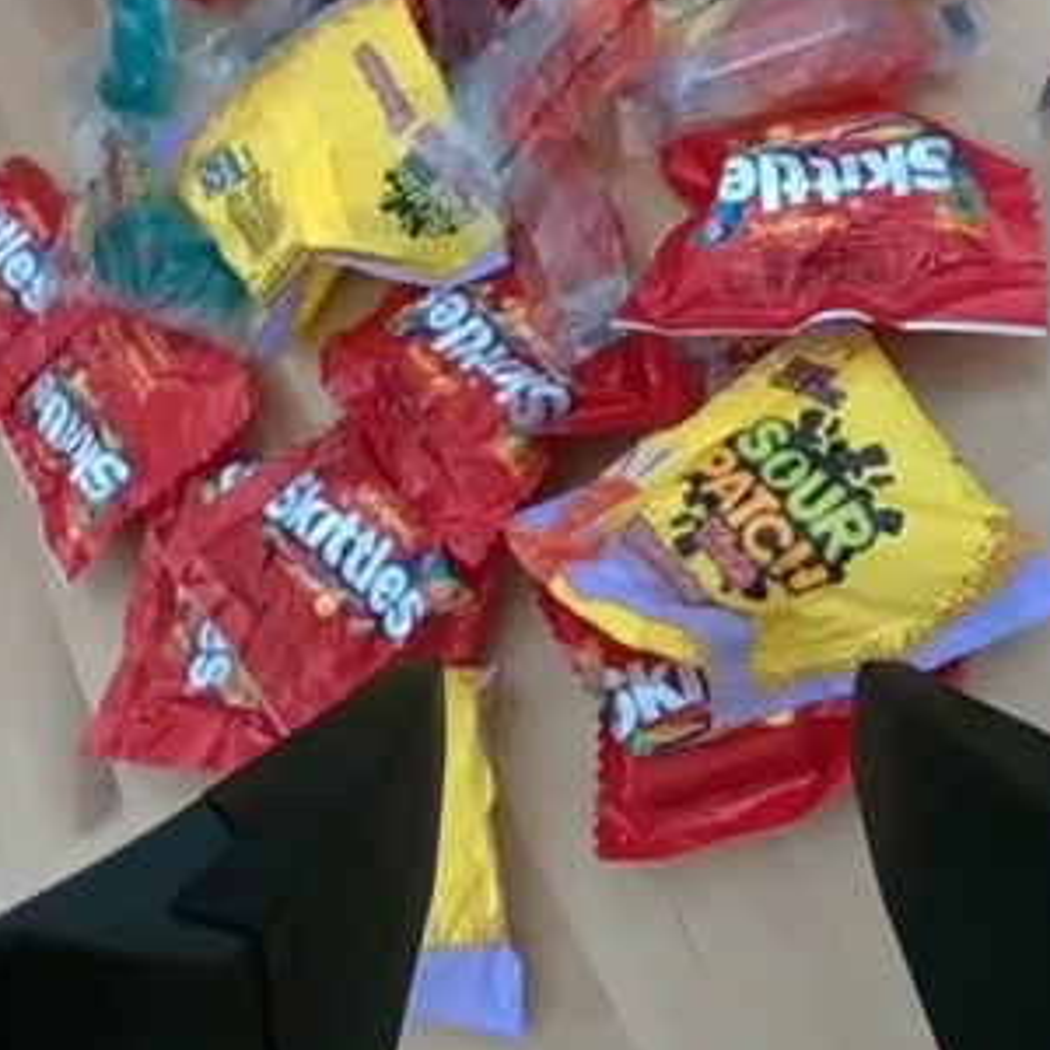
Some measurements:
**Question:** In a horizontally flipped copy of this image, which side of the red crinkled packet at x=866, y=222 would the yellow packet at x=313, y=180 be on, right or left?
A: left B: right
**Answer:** B

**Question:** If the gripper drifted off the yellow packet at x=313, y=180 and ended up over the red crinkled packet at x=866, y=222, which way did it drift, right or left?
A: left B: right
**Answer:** B

